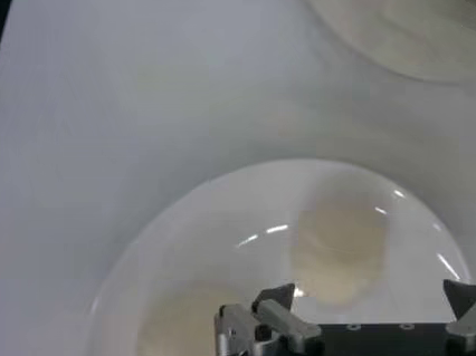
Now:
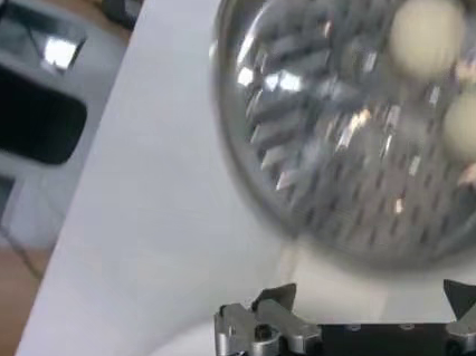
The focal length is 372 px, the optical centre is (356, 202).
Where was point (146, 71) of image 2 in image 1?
out of view
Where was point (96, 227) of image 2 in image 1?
[70, 25]
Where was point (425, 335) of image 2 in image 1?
on the gripper
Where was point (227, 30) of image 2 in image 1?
out of view
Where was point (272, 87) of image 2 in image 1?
out of view
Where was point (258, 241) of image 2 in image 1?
[314, 64]
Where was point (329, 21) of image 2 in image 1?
out of view
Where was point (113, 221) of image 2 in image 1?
[96, 19]
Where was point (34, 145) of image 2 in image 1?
out of view
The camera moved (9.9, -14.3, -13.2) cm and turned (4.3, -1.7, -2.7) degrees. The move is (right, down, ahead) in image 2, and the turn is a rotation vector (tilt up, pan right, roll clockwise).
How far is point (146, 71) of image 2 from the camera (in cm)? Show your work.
Same point in image 1: out of view, so can't triangulate
Depth ≈ 43.6 cm
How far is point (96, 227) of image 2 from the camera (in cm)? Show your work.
Same point in image 1: (70, 25)
Lens distortion: small
Corrected for the turn = (70, 25) rotated by (-4.3, 1.7, 2.7) degrees = (104, 49)
Shift in y = 49 − 227 = -178 px
Pixels from centre = 49 − 202 = -153 px
Depth = (focal length × move down − pixels from centre × move ahead) / shift = (372 × (-14.3) − (-153) × (-13.2)) / (-178) = (-5319.6 − 2019.6) / (-178) = -7339.2 / (-178) = 41.2 cm
